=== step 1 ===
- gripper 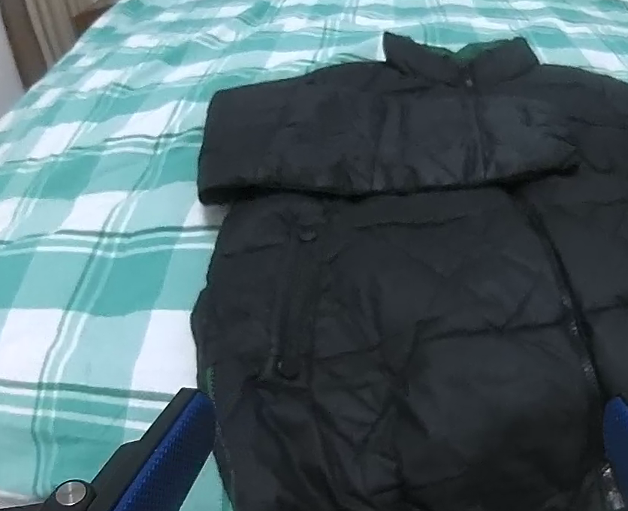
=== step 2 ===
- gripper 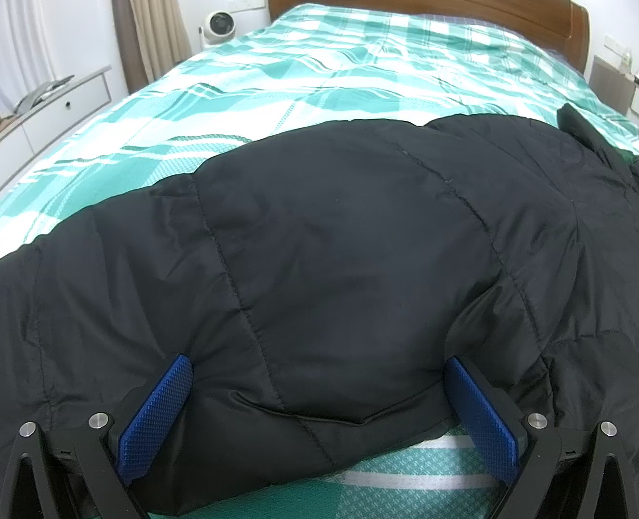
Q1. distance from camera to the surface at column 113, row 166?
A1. 21.1 centimeters.

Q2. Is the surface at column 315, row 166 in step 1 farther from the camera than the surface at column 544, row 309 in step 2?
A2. Yes.

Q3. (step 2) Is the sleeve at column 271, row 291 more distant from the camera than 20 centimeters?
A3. No.

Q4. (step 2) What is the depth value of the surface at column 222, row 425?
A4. 8.1 centimeters.

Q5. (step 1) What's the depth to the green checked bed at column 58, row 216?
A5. 49.3 centimeters.

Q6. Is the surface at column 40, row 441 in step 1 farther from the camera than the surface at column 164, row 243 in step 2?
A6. Yes.

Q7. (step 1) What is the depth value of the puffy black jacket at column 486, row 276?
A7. 30.2 centimeters.

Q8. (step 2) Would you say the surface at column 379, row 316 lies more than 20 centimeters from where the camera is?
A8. No.

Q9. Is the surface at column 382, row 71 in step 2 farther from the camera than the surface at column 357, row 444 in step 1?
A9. Yes.

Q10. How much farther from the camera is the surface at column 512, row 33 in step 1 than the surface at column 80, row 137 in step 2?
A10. 43.4 centimeters.

